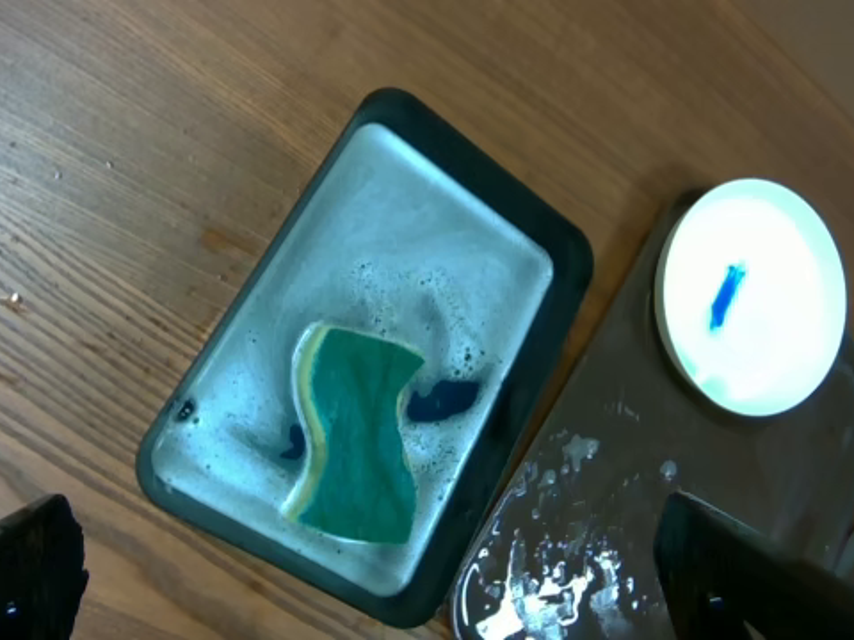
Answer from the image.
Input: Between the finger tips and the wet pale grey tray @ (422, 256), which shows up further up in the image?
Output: The wet pale grey tray @ (422, 256).
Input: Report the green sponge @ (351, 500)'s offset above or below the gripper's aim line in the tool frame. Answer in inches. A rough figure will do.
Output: Down 6 in.
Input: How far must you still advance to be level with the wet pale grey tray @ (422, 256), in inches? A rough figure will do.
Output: Roughly 11 in.
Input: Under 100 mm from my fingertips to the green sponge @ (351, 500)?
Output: No.
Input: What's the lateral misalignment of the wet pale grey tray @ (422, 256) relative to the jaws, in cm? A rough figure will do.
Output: Right 3 cm.
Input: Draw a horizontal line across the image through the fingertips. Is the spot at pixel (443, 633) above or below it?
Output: Below.
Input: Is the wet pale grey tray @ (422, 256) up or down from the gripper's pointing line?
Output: Down.
